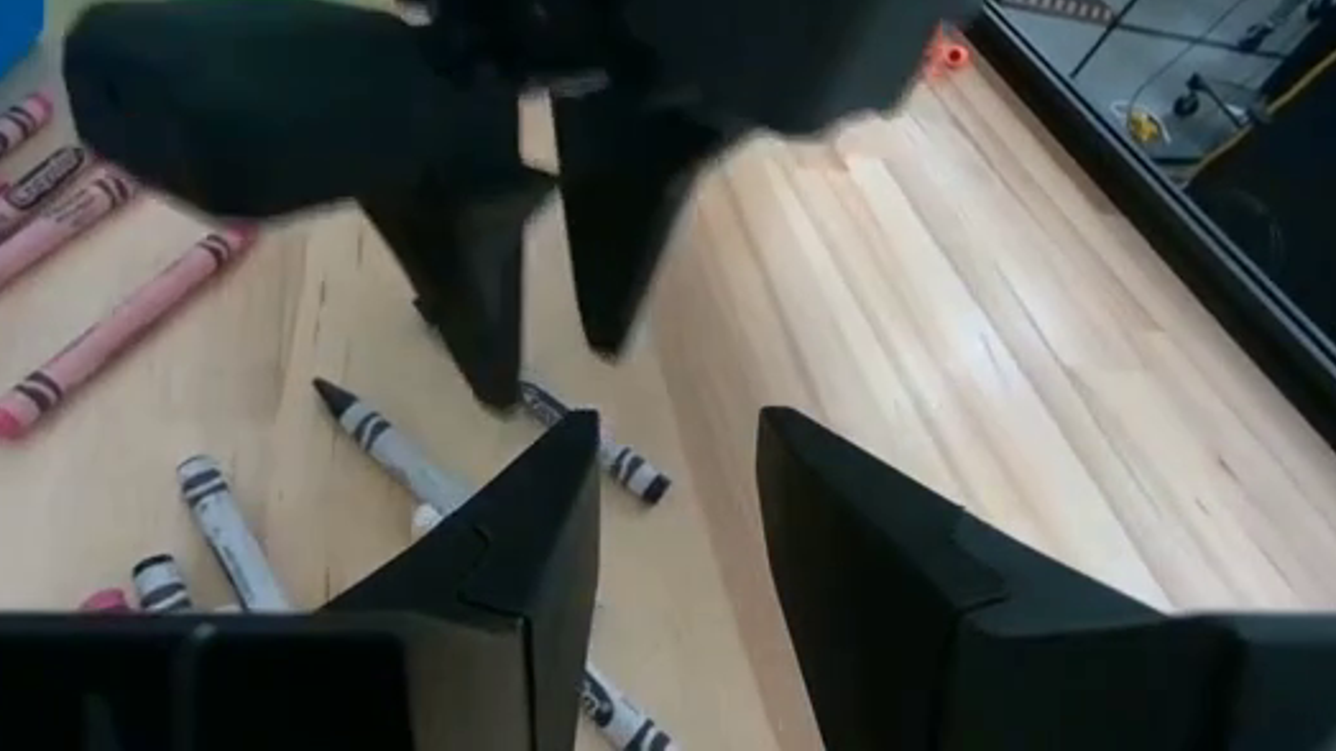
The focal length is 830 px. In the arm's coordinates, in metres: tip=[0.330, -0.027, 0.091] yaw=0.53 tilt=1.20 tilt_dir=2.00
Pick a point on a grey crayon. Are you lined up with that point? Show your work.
Grey crayon: pixel (624, 461)
Where the gripper would land if lowered vertically: (536, 724)
Offset right in the picture ≈ 0.018 m
Offset up in the picture ≈ 0.067 m
Picture right, in the arm's axes = (cos(yaw), sin(yaw)) = (cos(0.53), sin(0.53)) = (0.863, 0.506)
Picture up, in the arm's axes = (-sin(yaw), cos(yaw)) = (-0.506, 0.863)
Move = offset right · picture right + offset up · picture up = 0.018 · (0.863, 0.506) + 0.067 · (-0.506, 0.863) = (-0.018, 0.067) m
Target = tip + move = (0.330, -0.027) + (-0.018, 0.067) = (0.312, 0.040) m
Distance to move = √((-0.018)² + 0.067²) = 0.069 m
Lined up (within 0.02 m)? 0.069 ≥ 0.02, so no
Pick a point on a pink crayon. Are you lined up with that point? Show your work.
Pink crayon: pixel (151, 302)
Where the gripper would land if lowered vertically: (536, 724)
Offset right in the picture ≈ -0.112 m
Offset up in the picture ≈ 0.092 m
Picture right, in the arm's axes = (cos(yaw), sin(yaw)) = (cos(0.53), sin(0.53)) = (0.863, 0.506)
Picture up, in the arm's axes = (-sin(yaw), cos(yaw)) = (-0.506, 0.863)
Move = offset right · picture right + offset up · picture up = -0.112 · (0.863, 0.506) + 0.092 · (-0.506, 0.863) = (-0.143, 0.023) m
Target = tip + move = (0.330, -0.027) + (-0.143, 0.023) = (0.187, -0.004) m
Distance to move = √((-0.143)² + 0.023²) = 0.145 m
Lined up (within 0.02 m)? 0.145 ≥ 0.02, so no
